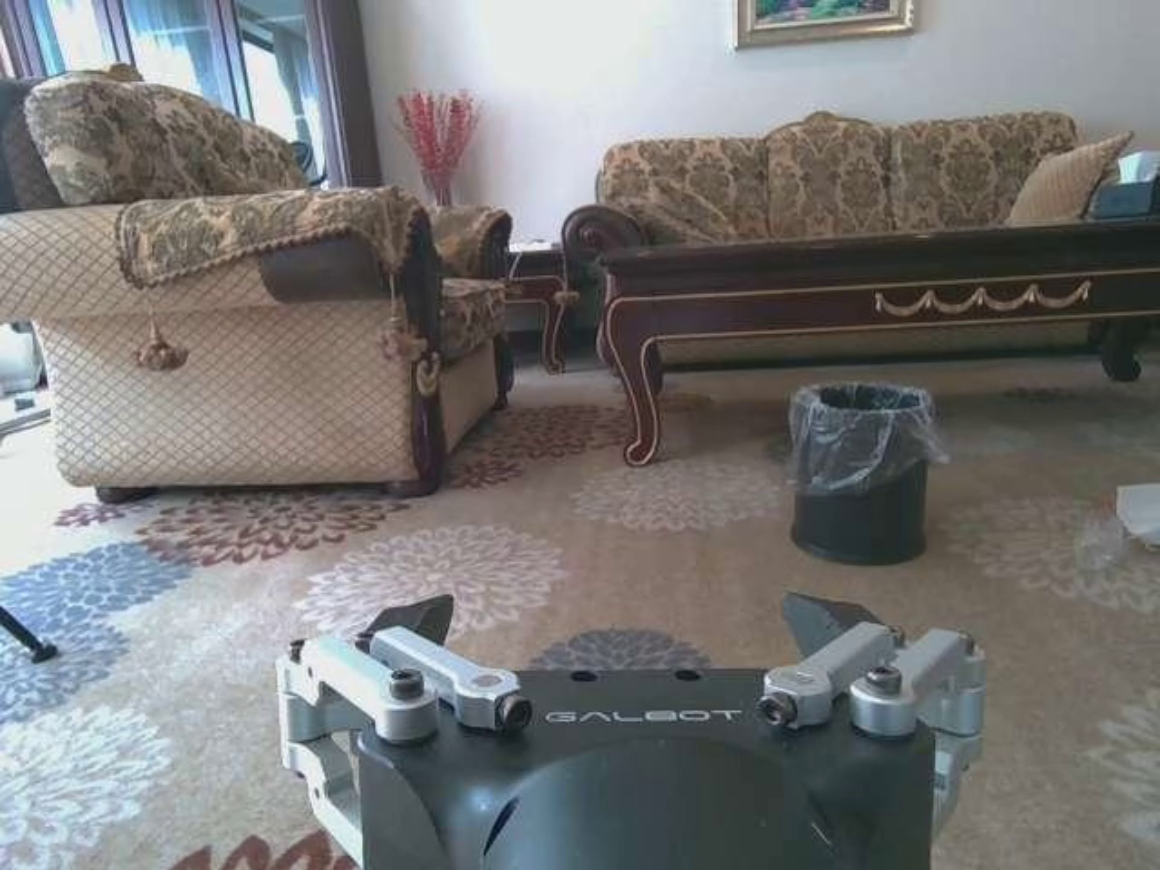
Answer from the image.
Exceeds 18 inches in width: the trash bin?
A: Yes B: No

B

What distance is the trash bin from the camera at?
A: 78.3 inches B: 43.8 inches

B

